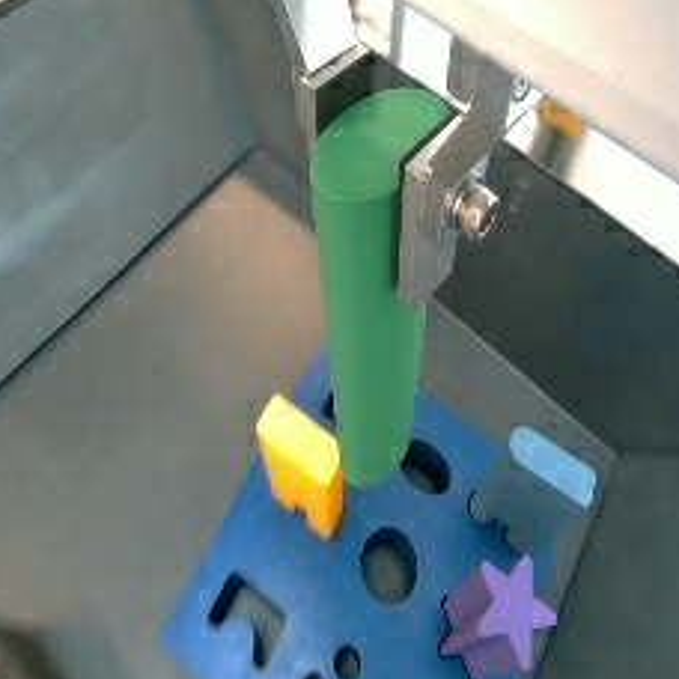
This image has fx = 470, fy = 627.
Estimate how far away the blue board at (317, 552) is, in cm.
36.0
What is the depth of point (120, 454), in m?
0.426
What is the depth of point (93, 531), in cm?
39.7
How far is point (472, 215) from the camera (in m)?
0.113
